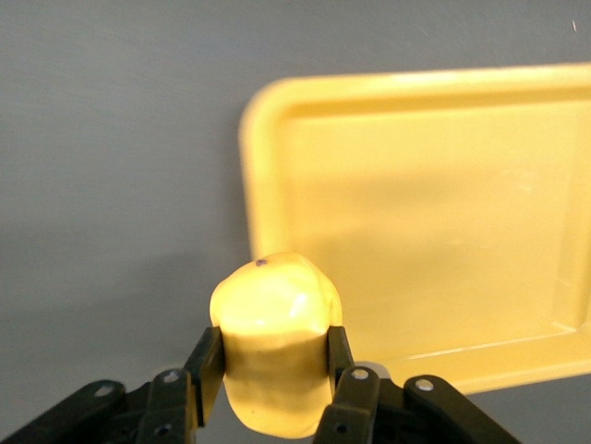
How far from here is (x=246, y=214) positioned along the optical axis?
0.892ft

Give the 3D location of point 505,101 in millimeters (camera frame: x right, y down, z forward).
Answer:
(157, -94, 269)

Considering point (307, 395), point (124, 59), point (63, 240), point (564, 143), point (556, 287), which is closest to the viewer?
point (307, 395)

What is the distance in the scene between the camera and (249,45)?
24.3cm

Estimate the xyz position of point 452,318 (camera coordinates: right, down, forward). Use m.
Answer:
(0.136, 0.082, 0.316)

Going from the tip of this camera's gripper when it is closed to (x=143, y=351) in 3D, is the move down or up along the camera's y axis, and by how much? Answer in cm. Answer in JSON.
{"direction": "down", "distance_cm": 4.0}

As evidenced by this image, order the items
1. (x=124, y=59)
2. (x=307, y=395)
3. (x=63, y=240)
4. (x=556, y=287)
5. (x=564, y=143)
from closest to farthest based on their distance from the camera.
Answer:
(x=307, y=395)
(x=124, y=59)
(x=63, y=240)
(x=564, y=143)
(x=556, y=287)

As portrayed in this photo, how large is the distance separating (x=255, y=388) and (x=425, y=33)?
25.8 cm

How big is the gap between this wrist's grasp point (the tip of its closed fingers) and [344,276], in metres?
0.136

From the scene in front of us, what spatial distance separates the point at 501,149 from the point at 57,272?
0.355 m

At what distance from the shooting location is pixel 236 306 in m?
0.149

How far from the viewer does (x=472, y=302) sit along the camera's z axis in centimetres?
31.5

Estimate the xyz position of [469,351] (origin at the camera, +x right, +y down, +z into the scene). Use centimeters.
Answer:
(15.7, 11.5, 32.6)

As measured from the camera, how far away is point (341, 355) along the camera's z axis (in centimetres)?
13.3

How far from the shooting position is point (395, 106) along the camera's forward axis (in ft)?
0.849

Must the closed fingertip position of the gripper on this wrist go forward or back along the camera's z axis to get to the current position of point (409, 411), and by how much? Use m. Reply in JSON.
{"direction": "back", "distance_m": 0.060}

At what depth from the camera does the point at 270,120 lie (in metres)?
0.235

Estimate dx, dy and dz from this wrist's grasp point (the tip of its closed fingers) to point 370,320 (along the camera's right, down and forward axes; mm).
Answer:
(72, 18, 140)

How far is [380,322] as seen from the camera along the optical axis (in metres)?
0.306

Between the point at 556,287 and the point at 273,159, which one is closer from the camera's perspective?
the point at 273,159

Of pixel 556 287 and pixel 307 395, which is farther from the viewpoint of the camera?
pixel 556 287

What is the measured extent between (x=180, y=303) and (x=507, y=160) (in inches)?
11.24

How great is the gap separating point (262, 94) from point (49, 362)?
26.5 cm

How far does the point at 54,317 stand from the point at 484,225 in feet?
1.152

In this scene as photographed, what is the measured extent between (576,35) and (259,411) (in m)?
0.343

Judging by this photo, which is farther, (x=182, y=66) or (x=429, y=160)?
(x=429, y=160)

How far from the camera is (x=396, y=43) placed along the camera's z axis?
25.6 cm
